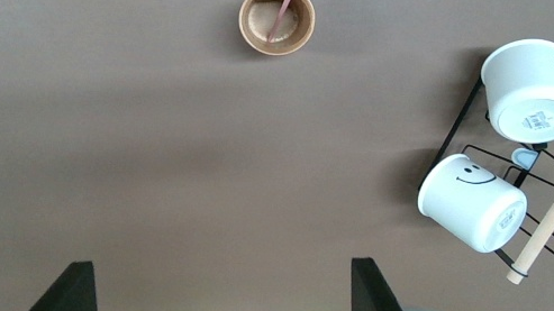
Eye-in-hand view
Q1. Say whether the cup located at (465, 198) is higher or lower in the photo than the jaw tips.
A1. higher

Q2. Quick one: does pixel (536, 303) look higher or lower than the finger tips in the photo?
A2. lower

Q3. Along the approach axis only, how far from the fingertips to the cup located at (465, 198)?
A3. 0.323 meters

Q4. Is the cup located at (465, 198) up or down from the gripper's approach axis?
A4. down

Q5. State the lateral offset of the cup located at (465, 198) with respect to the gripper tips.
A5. right 0.256 meters

